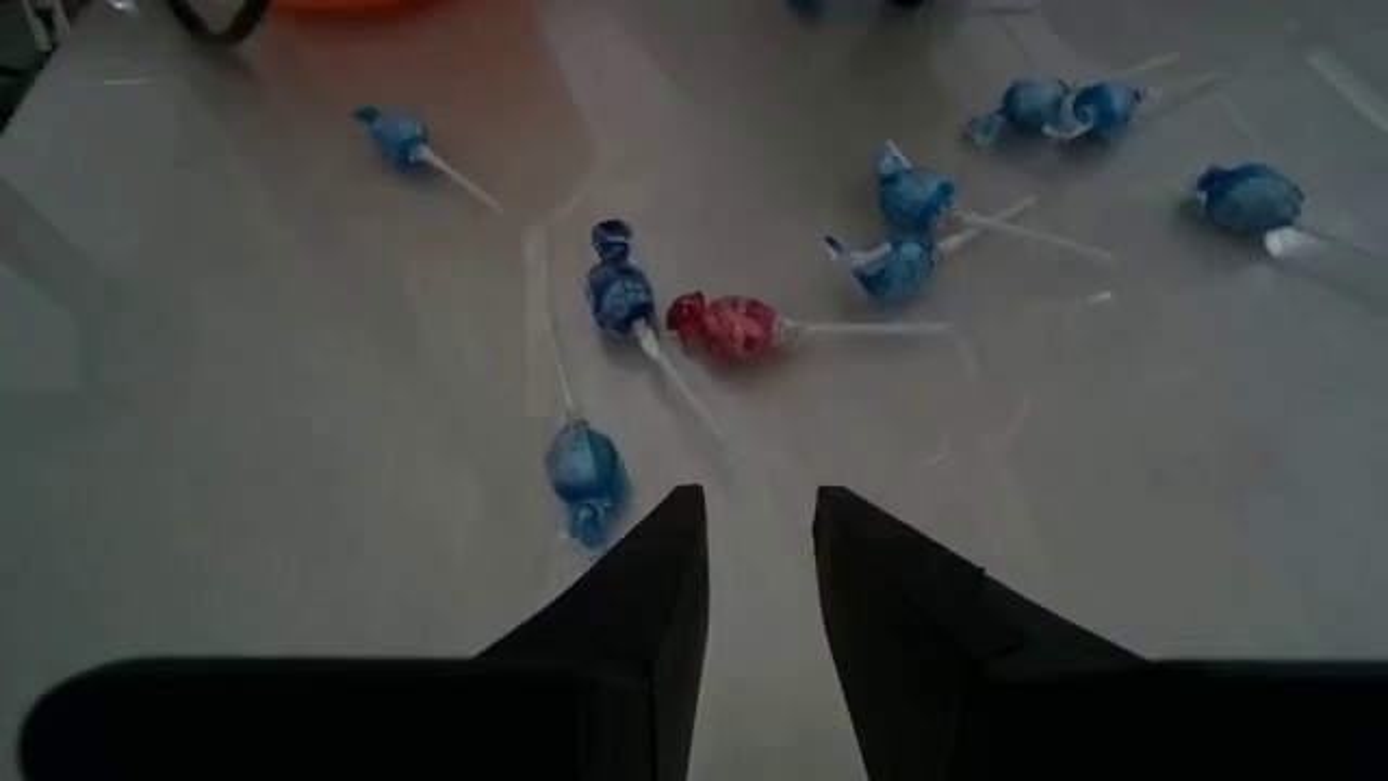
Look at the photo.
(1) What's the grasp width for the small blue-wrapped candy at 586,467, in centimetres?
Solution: Something like 1.9cm.
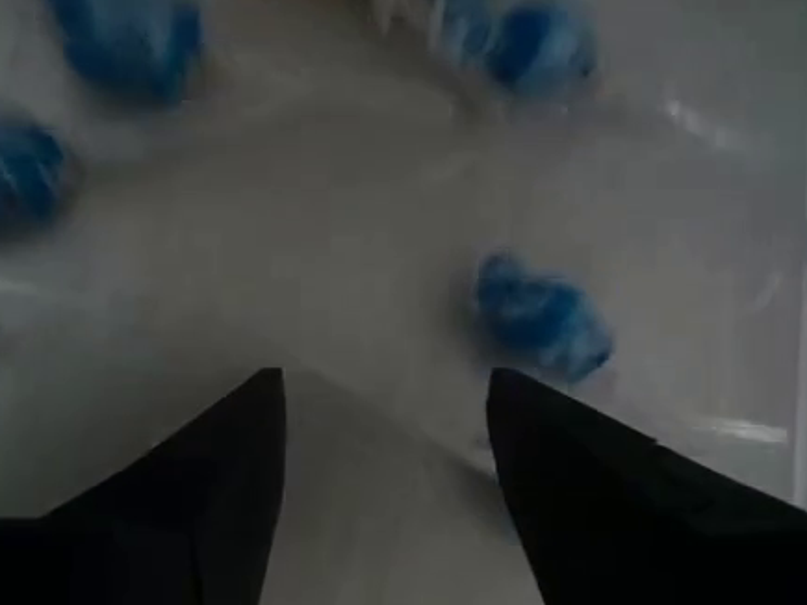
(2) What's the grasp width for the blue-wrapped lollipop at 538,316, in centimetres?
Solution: Something like 1.8cm.
